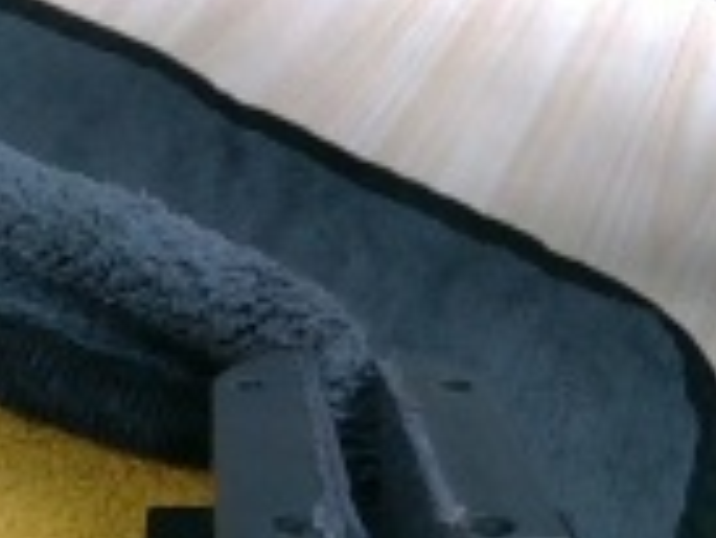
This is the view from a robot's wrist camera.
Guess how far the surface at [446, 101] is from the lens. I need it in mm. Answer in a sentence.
Measured from the camera, the surface at [446, 101] is 279 mm away.
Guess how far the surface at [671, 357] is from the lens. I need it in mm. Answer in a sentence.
Measured from the camera, the surface at [671, 357] is 237 mm away.
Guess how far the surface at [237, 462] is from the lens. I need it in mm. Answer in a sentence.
Measured from the camera, the surface at [237, 462] is 87 mm away.
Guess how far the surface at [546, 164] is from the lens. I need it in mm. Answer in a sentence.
Measured from the camera, the surface at [546, 164] is 273 mm away.
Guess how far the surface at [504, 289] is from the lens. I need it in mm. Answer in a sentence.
Measured from the camera, the surface at [504, 289] is 237 mm away.
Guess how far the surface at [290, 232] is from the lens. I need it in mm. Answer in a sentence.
Measured from the camera, the surface at [290, 232] is 231 mm away.
